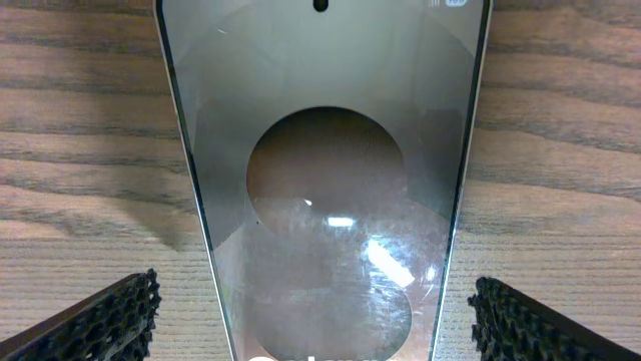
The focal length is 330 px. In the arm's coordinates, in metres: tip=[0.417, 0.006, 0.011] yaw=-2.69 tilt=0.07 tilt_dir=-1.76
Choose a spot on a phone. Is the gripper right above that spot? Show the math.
Phone: pixel (326, 85)
Where the gripper would land: (318, 261)
Gap right in the picture ≈ 0.002 m
Gap up in the picture ≈ 0.057 m
Picture right, in the arm's axes = (cos(yaw), sin(yaw)) = (cos(-2.69), sin(-2.69)) = (-0.900, -0.436)
Picture up, in the arm's axes = (-sin(yaw), cos(yaw)) = (0.436, -0.900)
Move = gap right × picture right + gap up × picture up = 0.002 × (-0.900, -0.436) + 0.057 × (0.436, -0.900) = (0.023, -0.052) m
Target = tip + move = (0.417, 0.006) + (0.023, -0.052) = (0.440, -0.046) m
Length of the move = √(0.023² + (-0.052)²) = 0.057 m
Lined up (within 0.02 m)? 0.057 ≥ 0.02, so no
